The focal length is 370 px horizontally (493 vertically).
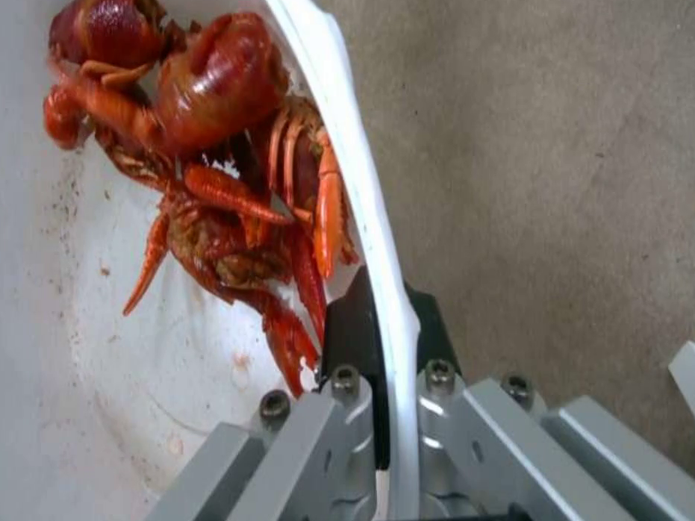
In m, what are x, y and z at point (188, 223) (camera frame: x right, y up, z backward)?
(-0.075, 0.013, -0.170)

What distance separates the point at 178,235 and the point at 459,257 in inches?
25.35

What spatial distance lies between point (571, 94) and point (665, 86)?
129 mm

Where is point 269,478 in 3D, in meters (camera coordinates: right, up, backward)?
(-0.014, -0.031, -0.068)

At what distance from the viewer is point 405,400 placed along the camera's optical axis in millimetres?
98

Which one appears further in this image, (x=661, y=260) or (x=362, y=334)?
(x=661, y=260)

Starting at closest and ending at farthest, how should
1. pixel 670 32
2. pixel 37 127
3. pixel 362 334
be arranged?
pixel 362 334
pixel 37 127
pixel 670 32

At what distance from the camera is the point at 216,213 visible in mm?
166

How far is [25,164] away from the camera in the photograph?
0.599 ft

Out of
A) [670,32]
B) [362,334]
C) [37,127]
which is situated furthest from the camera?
[670,32]

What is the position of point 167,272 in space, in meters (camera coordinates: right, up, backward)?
(-0.102, -0.005, -0.203)

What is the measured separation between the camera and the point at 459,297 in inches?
29.60

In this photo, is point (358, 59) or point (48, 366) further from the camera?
point (358, 59)

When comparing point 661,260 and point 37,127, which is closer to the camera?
point 37,127

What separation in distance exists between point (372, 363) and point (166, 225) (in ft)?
0.411

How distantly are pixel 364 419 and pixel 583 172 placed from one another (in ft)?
2.264

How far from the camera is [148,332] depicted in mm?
211

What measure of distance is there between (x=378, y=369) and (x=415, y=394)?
0.037ft

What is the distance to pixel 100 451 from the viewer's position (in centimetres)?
20.4

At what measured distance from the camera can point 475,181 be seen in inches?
27.54

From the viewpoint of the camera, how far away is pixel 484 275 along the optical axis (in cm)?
72.5

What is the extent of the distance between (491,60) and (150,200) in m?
0.635

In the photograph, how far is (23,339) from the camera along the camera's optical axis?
191mm
